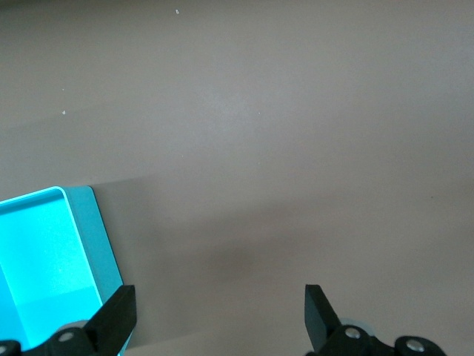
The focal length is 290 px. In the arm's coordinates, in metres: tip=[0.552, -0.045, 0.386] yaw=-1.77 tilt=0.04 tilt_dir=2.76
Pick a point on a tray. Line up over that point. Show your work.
Tray: at (81, 222)
Spot straight below the gripper: (235, 187)
Gap right in the image ≈ -0.258 m
Gap up in the image ≈ -0.043 m
Image right, in the arm's axes = (cos(yaw), sin(yaw)) = (cos(-1.77), sin(-1.77)) = (-0.198, -0.980)
Image up, in the arm's axes = (-sin(yaw), cos(yaw)) = (0.980, -0.198)
Move = gap right × image right + gap up × image up = -0.258 × (-0.198, -0.980) + (-0.043) × (0.980, -0.198) = (0.009, 0.261) m
Target = tip + move = (0.552, -0.045) + (0.009, 0.261) = (0.561, 0.216) m
Length of the move = √(0.009² + 0.261²) = 0.261 m
Already lined up (within 0.02 m)? 0.261 ≥ 0.02, so no
